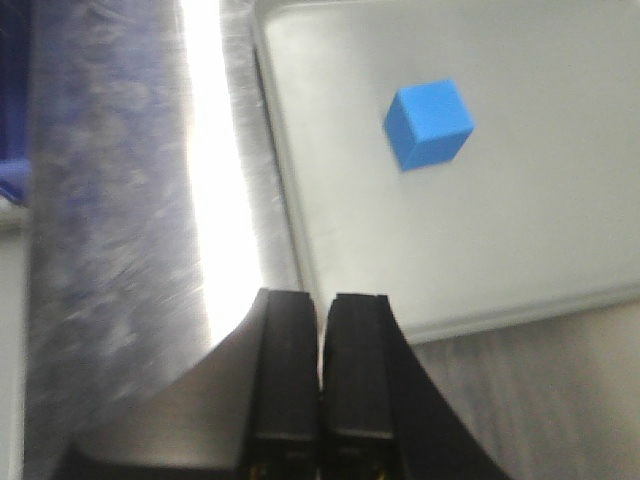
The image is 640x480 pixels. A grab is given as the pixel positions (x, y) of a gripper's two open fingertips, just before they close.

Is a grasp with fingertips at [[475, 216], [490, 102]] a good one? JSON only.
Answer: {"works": false, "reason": "slips"}

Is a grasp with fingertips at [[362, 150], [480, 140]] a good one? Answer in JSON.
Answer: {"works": true}

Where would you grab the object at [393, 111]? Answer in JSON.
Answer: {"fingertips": [[352, 143], [485, 136]]}

